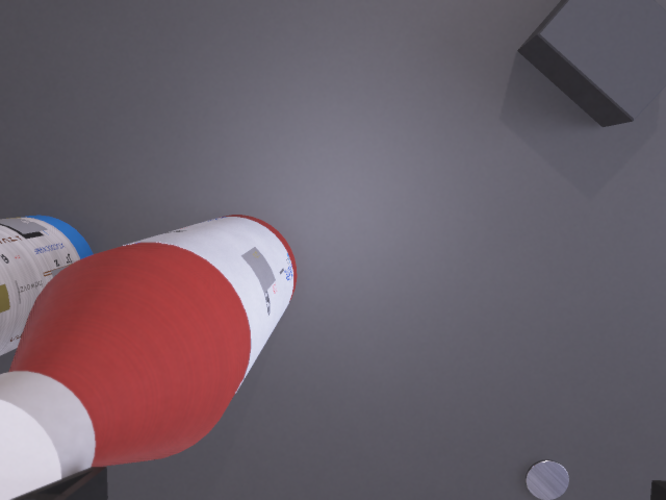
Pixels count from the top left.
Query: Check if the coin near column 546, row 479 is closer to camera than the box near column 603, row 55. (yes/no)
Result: no
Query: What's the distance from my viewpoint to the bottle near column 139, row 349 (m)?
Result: 0.137 m
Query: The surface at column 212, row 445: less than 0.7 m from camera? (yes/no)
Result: yes
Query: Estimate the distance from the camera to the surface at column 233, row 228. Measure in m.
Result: 0.249 m
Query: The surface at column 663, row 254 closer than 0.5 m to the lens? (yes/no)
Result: yes
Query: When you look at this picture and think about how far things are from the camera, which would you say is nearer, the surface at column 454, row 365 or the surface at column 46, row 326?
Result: the surface at column 46, row 326
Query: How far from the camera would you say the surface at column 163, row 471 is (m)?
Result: 0.331 m
